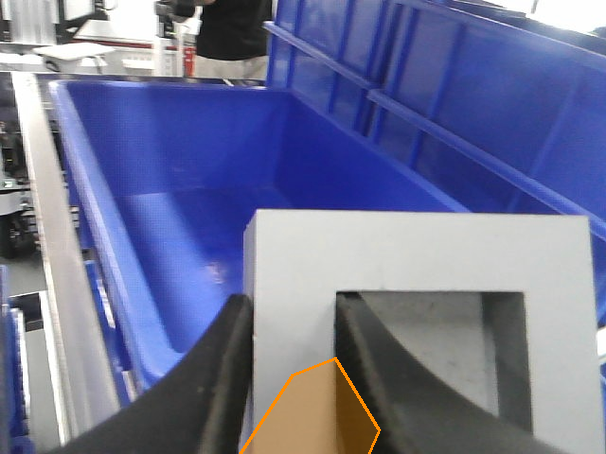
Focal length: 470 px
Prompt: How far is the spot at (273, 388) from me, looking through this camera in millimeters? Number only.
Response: 99

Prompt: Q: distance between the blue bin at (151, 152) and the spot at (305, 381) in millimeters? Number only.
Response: 605

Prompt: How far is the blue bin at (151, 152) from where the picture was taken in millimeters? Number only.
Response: 661

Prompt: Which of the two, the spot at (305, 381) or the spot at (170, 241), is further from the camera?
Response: spot at (170, 241)

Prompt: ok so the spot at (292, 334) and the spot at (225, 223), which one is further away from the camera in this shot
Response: spot at (225, 223)

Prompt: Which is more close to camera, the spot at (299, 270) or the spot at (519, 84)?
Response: spot at (299, 270)

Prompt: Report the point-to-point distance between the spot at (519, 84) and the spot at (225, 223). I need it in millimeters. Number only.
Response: 426

